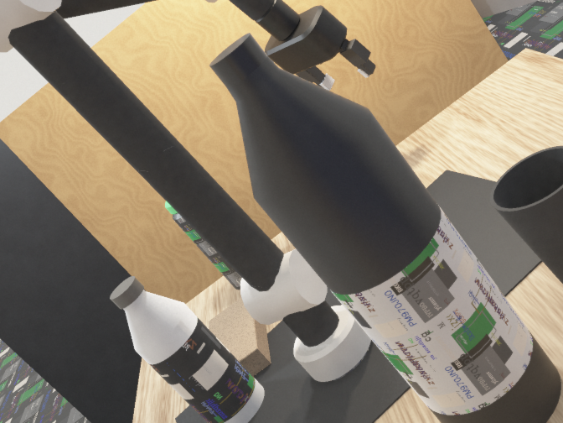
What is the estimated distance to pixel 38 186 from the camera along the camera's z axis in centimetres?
206.0

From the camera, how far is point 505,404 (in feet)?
1.538

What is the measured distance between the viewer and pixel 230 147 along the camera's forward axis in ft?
3.824

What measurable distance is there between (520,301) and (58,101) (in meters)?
0.783

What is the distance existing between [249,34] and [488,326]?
0.752 feet

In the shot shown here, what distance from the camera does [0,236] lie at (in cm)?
209.6

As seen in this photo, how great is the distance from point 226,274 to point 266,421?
0.972 feet

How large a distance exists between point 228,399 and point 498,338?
321mm

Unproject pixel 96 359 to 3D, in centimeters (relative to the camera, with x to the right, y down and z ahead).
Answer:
(-56.7, 45.4, 225.7)

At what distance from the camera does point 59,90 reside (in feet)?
1.827

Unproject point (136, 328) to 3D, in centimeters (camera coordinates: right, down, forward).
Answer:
(-13.3, 10.8, 67.9)

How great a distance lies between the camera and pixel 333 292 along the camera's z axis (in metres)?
0.462

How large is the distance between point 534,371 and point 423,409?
117mm

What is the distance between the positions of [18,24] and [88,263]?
1692 millimetres

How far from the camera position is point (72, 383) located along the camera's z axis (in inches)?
89.62

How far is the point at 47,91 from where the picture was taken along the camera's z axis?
1.108 m

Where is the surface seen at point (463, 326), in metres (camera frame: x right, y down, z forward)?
(0.112, 0.070, 0.448)

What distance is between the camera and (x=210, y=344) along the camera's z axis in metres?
0.699
